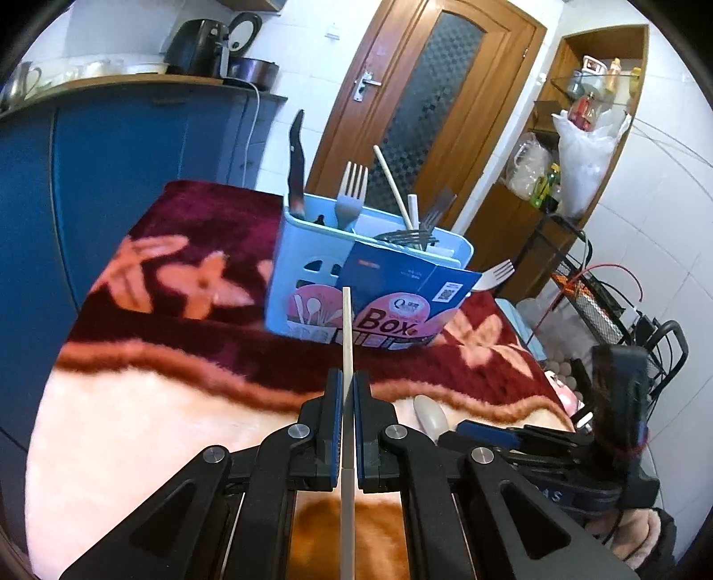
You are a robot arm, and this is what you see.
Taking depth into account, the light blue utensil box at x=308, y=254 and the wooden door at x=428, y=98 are 140.6 cm apart.
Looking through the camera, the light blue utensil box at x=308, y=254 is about 18.7 cm away.
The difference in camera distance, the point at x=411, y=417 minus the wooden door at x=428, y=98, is -85.4 cm.
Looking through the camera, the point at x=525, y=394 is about 28.8 cm away.
